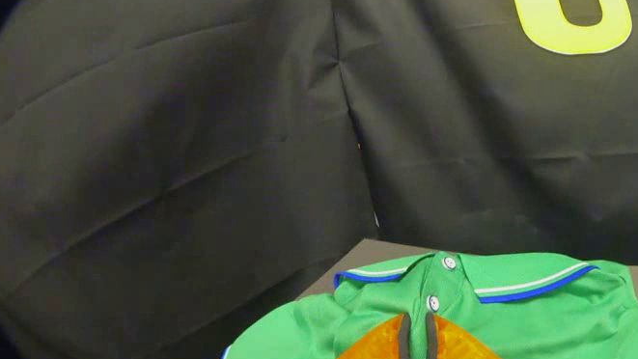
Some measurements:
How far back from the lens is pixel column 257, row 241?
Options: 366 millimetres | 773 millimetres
773 millimetres

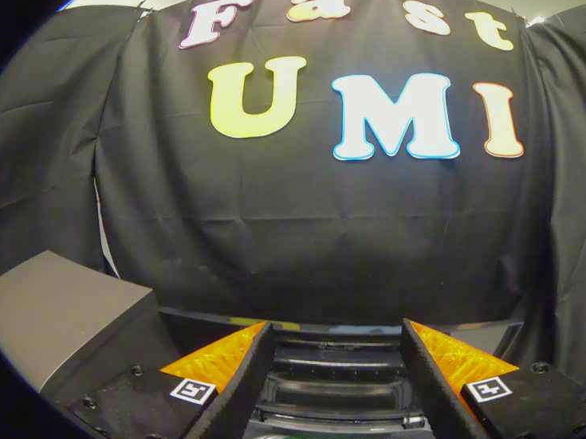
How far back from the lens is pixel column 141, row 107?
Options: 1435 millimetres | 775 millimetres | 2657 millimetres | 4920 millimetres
775 millimetres

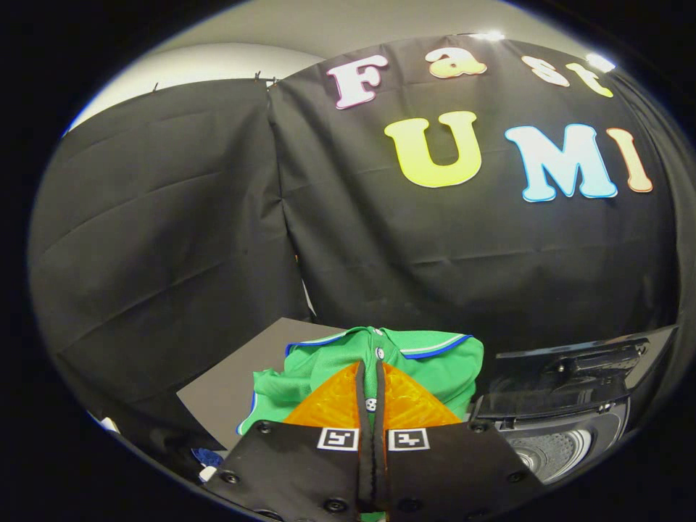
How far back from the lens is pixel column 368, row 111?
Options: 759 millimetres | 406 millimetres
759 millimetres

